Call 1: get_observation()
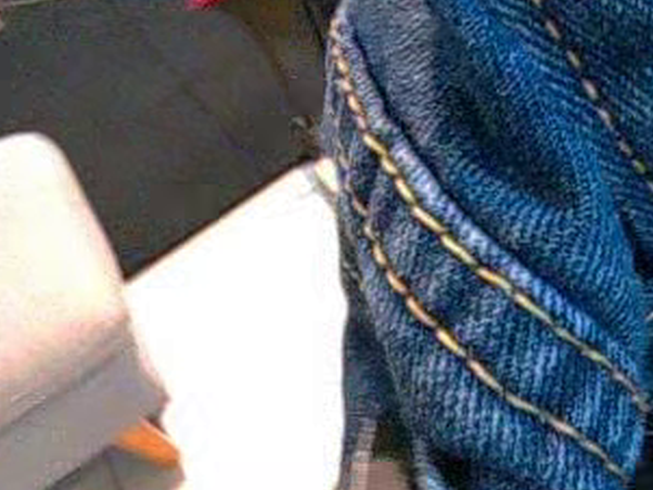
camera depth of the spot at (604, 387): 69 mm
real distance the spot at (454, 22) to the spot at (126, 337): 1082 mm
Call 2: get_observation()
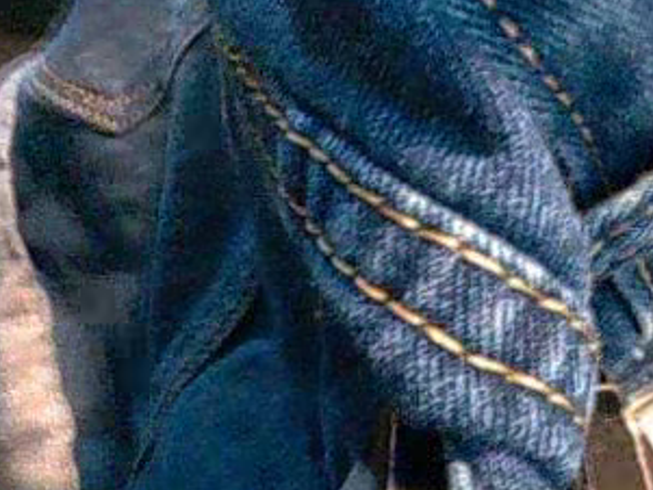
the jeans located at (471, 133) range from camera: 75 mm
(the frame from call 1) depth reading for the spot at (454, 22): 72 mm
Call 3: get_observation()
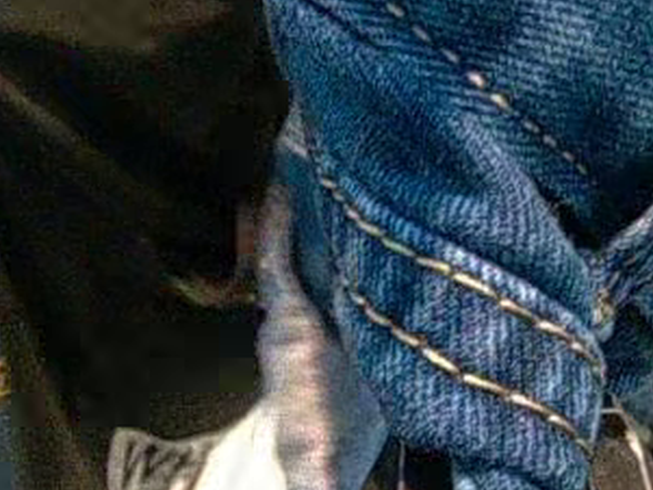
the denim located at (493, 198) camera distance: 78 mm
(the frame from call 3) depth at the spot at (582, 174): 84 mm
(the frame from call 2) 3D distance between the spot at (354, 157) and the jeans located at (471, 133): 11 mm
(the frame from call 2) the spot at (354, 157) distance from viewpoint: 79 mm
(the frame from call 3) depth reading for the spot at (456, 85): 81 mm
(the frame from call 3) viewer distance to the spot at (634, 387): 97 mm
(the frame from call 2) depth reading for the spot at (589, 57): 79 mm
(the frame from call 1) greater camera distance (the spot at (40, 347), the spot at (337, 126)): The spot at (40, 347)
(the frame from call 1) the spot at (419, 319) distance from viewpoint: 71 mm
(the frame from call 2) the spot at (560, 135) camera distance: 81 mm
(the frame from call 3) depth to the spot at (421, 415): 77 mm
